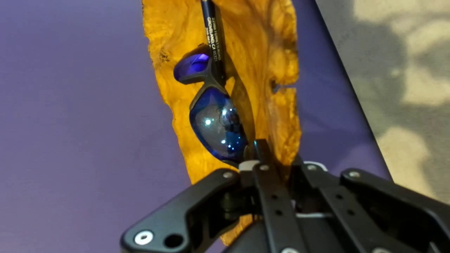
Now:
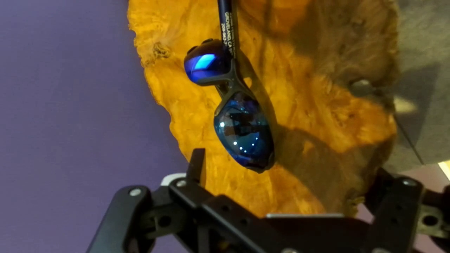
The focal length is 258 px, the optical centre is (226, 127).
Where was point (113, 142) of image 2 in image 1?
[321, 144]
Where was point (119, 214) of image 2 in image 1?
on the gripper
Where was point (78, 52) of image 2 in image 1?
[299, 80]
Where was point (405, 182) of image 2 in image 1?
on the gripper
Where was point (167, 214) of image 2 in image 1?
on the gripper
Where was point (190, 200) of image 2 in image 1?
on the gripper
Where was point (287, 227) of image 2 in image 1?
on the gripper
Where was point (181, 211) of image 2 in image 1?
on the gripper
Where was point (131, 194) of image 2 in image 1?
on the gripper
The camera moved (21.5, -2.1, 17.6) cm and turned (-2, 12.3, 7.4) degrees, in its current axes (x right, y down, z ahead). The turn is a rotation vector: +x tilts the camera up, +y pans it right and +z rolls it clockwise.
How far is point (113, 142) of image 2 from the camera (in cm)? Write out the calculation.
Same point in image 1: (321, 144)
Lens distortion: small
Corrected for the turn = (321, 144) rotated by (2, -12.3, -7.4) degrees = (263, 126)
Shift in x = 263 - 113 = 150 px
Pixels from centre = 263 - 226 = 37 px
Depth = (focal length × move right - pixels from centre × move ahead) / shift = (258 × 21.5 - 37 × 17.6) / 150 = (5547 - 651.2) / 150 = 4895.8 / 150 = 32.6 cm
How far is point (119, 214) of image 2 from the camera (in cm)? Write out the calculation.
Same point in image 1: it moves with the camera, so can't triangulate
Depth by eye ≈ 9.4 cm
